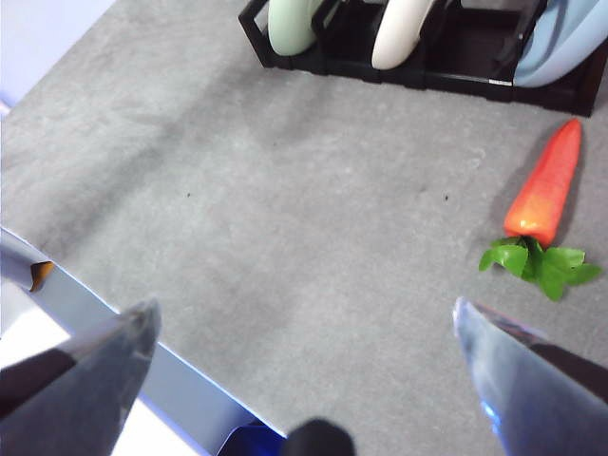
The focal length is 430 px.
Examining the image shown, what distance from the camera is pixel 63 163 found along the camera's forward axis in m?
0.645

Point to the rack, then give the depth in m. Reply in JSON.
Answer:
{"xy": [427, 66], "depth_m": 0.480}

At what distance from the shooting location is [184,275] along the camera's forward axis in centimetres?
47.1

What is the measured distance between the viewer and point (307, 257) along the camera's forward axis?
0.431m

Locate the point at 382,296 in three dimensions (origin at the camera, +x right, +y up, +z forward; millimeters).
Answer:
(64, -64, 387)

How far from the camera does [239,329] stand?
16.42 inches

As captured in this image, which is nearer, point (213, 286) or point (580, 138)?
point (580, 138)

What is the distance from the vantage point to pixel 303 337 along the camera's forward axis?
392 mm

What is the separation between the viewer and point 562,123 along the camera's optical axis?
16.26 inches

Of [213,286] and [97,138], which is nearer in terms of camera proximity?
[213,286]

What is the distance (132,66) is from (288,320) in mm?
550

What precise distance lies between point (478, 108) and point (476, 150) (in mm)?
55

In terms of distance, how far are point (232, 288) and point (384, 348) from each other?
168 mm

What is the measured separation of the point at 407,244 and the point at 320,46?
27.8 centimetres

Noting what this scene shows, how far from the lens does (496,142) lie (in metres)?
0.426

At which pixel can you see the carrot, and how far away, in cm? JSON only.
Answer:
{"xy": [546, 190], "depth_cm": 35.3}

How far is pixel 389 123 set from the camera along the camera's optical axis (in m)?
0.482

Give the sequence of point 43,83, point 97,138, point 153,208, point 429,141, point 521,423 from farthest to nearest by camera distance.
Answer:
point 43,83, point 97,138, point 153,208, point 429,141, point 521,423

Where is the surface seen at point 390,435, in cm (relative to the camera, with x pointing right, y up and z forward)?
(6.1, -16.1, 33.1)
